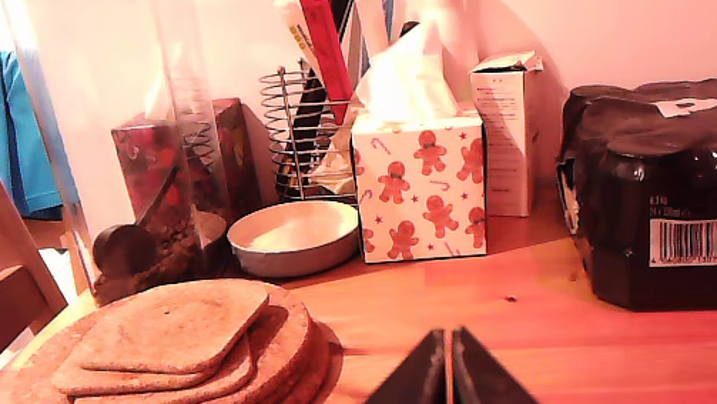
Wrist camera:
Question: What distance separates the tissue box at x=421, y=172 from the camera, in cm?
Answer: Its depth is about 55.7 centimeters.

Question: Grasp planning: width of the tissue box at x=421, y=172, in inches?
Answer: Roughly 4.4 inches.

